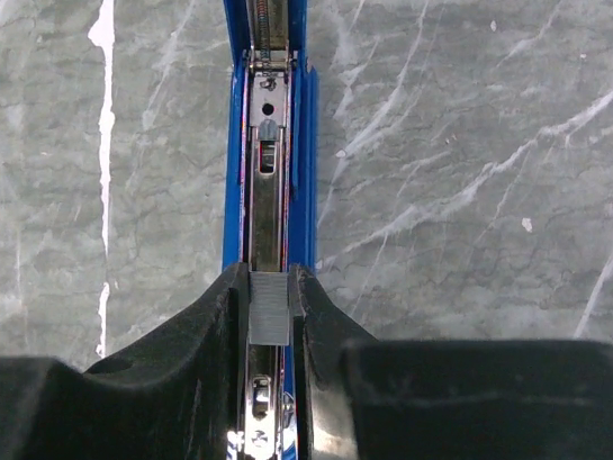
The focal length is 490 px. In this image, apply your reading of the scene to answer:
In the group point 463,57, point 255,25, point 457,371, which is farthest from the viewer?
point 463,57

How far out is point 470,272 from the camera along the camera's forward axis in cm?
18.7

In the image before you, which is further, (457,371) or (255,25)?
(255,25)

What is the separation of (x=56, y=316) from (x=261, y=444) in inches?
3.81

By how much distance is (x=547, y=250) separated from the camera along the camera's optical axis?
186mm

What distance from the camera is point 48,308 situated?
0.19 meters

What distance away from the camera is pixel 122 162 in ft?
0.61

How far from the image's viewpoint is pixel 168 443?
0.05 metres

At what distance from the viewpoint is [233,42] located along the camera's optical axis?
152 millimetres

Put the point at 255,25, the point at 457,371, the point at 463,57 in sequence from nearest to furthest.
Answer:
the point at 457,371 → the point at 255,25 → the point at 463,57

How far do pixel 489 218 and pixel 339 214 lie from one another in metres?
0.06

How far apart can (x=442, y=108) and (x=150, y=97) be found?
0.368 ft

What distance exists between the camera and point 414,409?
32 mm

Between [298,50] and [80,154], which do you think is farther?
[80,154]

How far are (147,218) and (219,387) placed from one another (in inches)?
4.65

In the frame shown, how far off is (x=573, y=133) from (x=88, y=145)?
185 mm

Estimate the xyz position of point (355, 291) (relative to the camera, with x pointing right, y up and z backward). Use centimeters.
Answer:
(1.9, -2.4, -18.8)

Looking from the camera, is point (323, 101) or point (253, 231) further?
point (323, 101)

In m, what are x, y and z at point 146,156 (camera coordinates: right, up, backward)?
(-0.062, 0.028, -0.187)

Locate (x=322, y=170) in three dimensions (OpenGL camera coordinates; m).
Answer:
(0.006, 0.023, -0.186)

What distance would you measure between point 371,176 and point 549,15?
0.293 feet

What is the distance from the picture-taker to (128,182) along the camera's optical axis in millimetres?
188

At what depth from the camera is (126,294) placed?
18.9 centimetres
